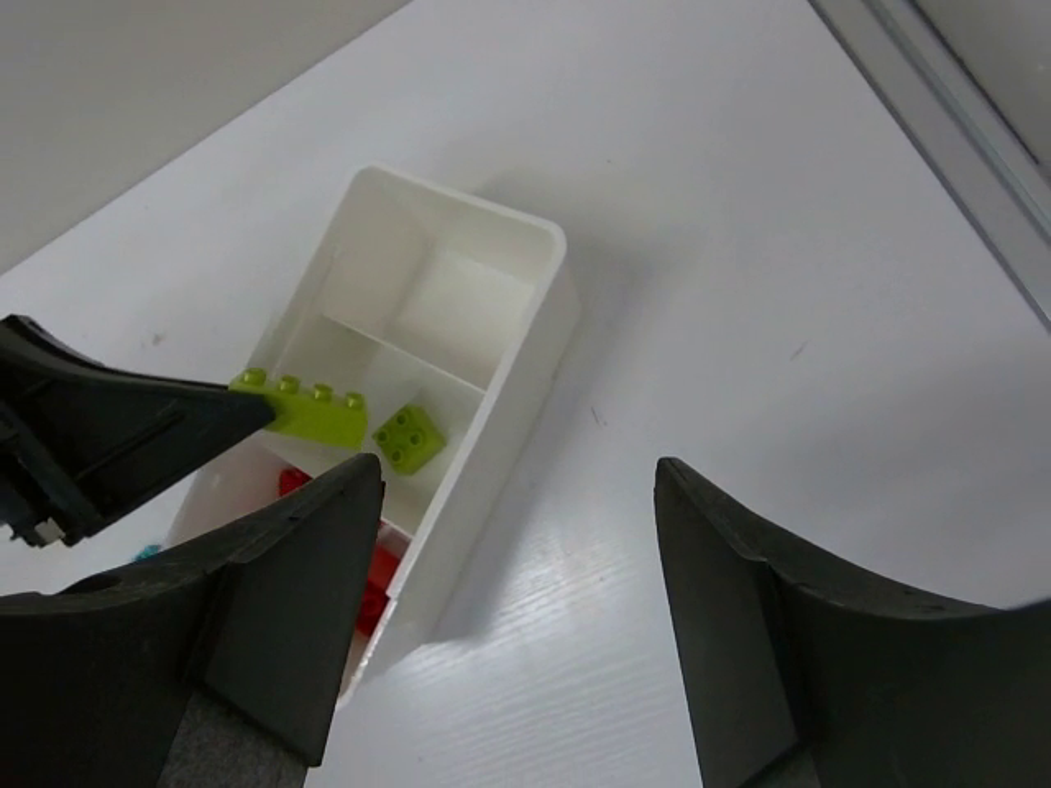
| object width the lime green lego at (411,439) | 0.03m. |
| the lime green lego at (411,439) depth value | 0.40m. |
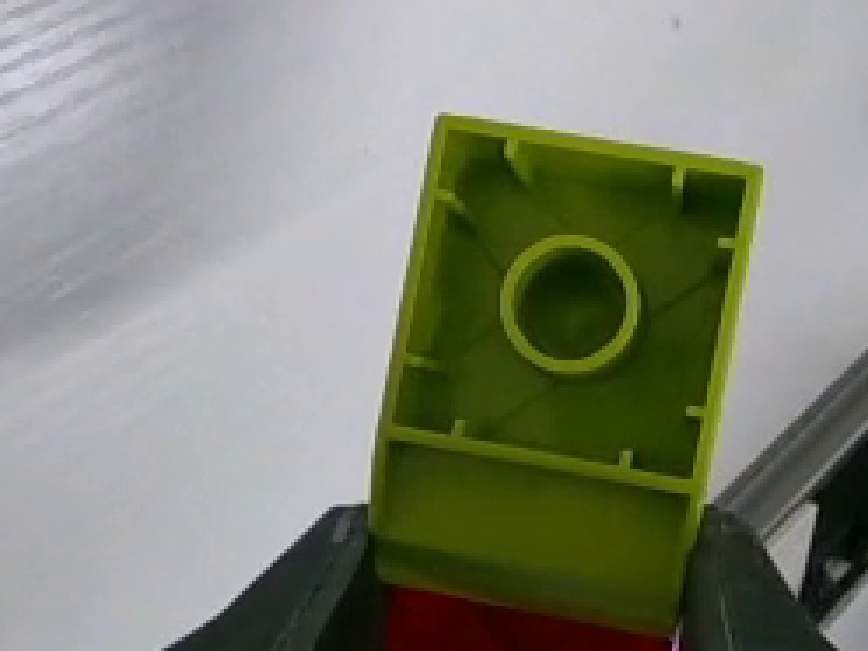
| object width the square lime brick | 0.03m. |
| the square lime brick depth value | 0.14m. |
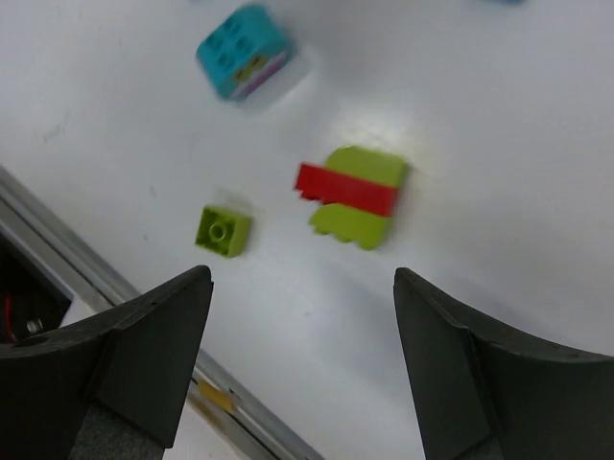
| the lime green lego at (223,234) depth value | 0.28m. |
